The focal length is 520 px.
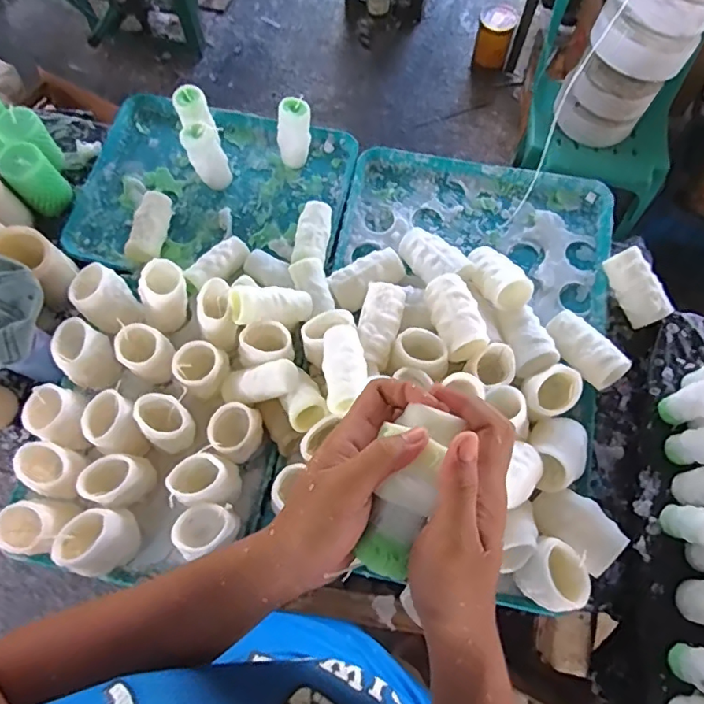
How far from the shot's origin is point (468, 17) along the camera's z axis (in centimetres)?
193.3

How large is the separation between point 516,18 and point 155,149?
1410mm

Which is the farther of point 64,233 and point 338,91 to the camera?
point 338,91

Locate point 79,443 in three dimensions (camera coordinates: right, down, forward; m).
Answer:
(-0.381, 0.129, 0.730)

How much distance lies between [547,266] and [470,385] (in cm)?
29.5

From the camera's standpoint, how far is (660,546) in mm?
661

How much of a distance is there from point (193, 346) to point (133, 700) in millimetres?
481

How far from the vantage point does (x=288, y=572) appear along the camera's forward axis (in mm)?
315

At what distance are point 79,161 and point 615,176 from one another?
1204mm

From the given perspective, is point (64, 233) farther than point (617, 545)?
Yes

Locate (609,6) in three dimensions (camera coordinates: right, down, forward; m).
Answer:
(0.567, -0.758, 1.145)

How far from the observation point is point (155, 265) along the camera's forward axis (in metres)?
0.762

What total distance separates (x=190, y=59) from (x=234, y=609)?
81.09 inches

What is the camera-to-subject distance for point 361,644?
22.14 inches

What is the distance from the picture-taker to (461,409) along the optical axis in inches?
13.12

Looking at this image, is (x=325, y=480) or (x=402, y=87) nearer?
(x=325, y=480)

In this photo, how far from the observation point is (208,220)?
88.7 centimetres

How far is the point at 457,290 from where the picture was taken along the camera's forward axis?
72.9cm

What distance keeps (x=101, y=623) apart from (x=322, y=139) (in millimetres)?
815

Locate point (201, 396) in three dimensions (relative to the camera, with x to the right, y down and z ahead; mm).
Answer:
(-207, 62, 721)

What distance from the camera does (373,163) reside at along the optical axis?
914 mm

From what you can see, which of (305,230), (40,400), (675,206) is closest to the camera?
(40,400)

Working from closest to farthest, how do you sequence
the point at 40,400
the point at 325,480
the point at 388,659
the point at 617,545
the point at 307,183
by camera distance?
the point at 325,480, the point at 388,659, the point at 617,545, the point at 40,400, the point at 307,183
